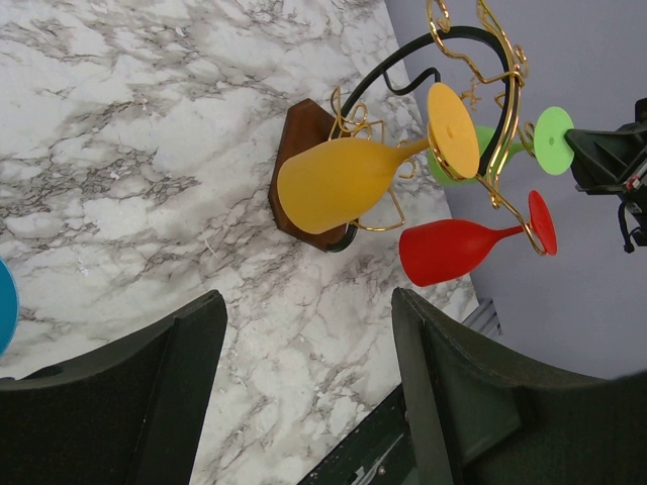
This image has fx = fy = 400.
Quick one: depth of the spot at pixel x=562, y=252? Round it.
Answer:
0.77 m
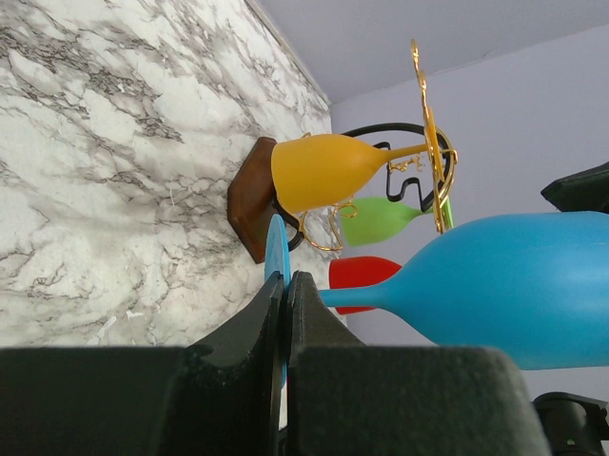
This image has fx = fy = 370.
Quick one: depth of the spot at pixel x=564, y=411? Round it.
Answer:
0.46 m
